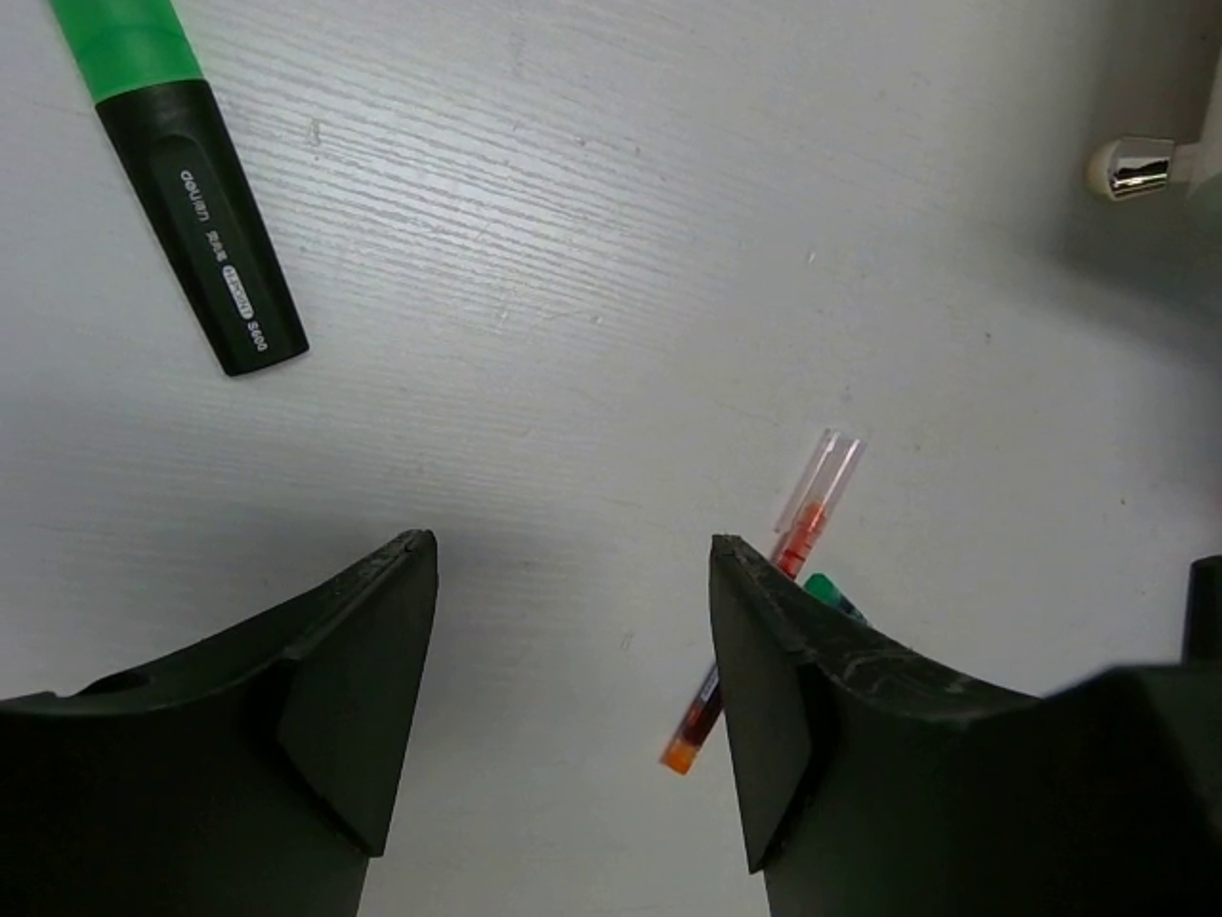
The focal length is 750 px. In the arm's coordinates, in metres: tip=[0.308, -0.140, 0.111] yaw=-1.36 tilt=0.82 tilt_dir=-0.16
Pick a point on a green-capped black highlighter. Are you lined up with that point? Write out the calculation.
Green-capped black highlighter: pixel (193, 193)
Where the gripper would land, going straight down: (471, 477)
Error right in the image ≈ -0.074 m
Error up in the image ≈ 0.079 m
Image right, in the arm's axes = (cos(yaw), sin(yaw)) = (cos(-1.36), sin(-1.36)) = (0.209, -0.978)
Image up, in the arm's axes = (-sin(yaw), cos(yaw)) = (0.978, 0.209)
Move = error right · image right + error up · image up = -0.074 · (0.209, -0.978) + 0.079 · (0.978, 0.209) = (0.062, 0.089) m
Target = tip + move = (0.308, -0.140) + (0.062, 0.089) = (0.370, -0.051) m
Length of the move = √(0.062² + 0.089²) = 0.108 m
Lined up (within 0.02 m)? 0.108 ≥ 0.02, so no
